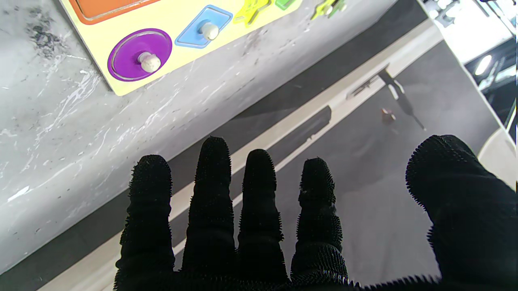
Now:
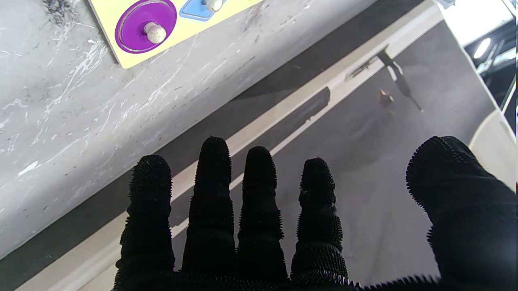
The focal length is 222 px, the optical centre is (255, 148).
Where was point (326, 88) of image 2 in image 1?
[327, 107]
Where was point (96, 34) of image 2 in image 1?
[89, 65]
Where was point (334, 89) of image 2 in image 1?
[335, 108]
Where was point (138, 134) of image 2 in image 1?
[135, 155]
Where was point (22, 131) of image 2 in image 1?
[12, 159]
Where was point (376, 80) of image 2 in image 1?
[377, 99]
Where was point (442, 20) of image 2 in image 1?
[442, 40]
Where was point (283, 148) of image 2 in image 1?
[284, 167]
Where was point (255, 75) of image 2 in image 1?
[255, 95]
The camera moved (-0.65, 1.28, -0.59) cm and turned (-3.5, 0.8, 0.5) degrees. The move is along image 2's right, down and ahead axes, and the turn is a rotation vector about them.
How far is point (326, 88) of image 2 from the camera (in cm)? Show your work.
Same point in image 1: (327, 107)
Lens distortion: small
Corrected for the turn = (327, 107) rotated by (3.5, -0.8, -0.5) degrees = (324, 92)
Parallax in y = 92 - 88 = 4 px, too small to triangulate
Estimated depth ~ 65.0 cm
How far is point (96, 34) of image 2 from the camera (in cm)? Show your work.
Same point in image 1: (89, 65)
Lens distortion: small
Corrected for the turn = (89, 65) rotated by (3.5, -0.8, -0.5) degrees = (79, 50)
Parallax in x = 79 - 96 = -17 px
Pixels from centre = 79 - 255 = -176 px
Depth = (focal length * move right - pixels from centre * move ahead) / parallax = (222 * (-0.65) - (-176) * (-0.59)) / (-17) = (-144.3 - 103.84) / (-17) = -248.14 / (-17) = 14.6 cm
